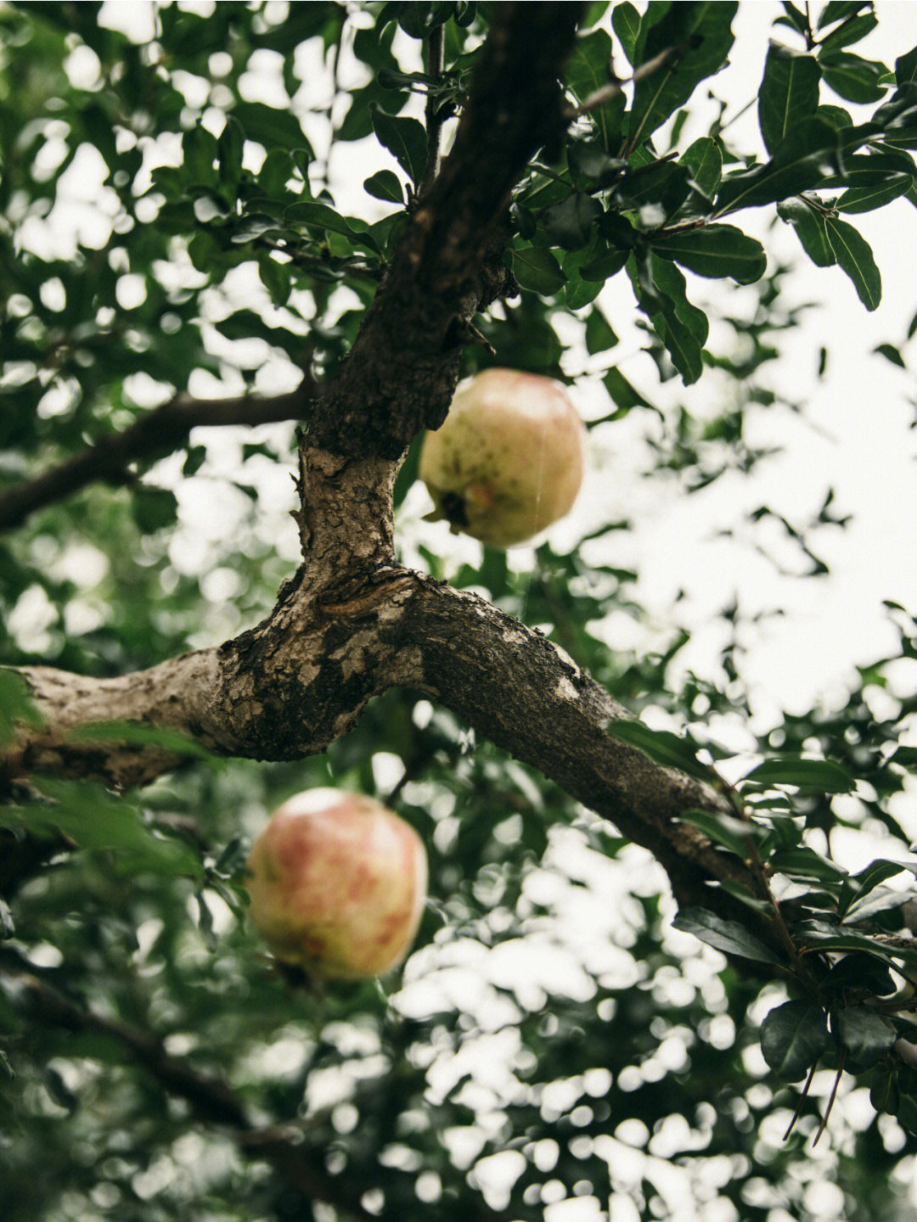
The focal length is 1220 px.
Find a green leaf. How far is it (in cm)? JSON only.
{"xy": [104, 826], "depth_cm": 32.2}
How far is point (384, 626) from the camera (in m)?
0.48
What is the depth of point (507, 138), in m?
0.34
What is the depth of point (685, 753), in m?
0.43
